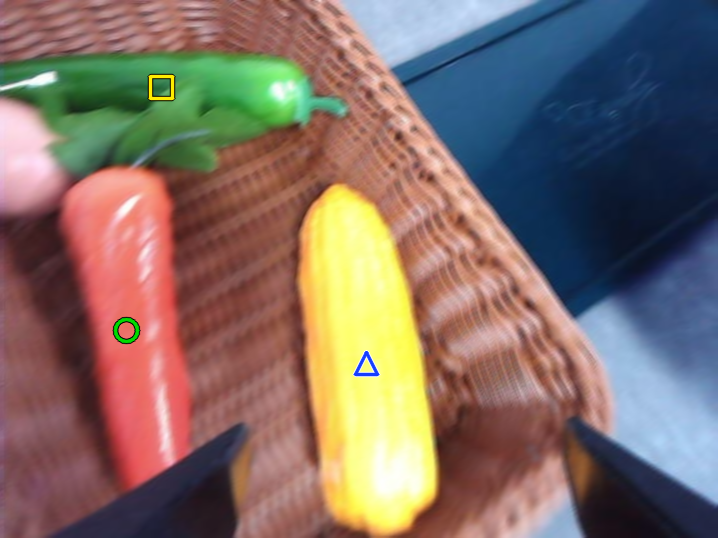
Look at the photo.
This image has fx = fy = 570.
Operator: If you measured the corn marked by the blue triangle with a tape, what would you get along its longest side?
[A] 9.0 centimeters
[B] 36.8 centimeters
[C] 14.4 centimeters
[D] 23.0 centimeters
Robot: C
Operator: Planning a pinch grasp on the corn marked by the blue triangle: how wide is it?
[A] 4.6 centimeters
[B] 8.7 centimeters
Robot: A
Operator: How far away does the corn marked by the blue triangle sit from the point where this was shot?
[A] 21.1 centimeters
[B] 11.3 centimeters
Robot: A
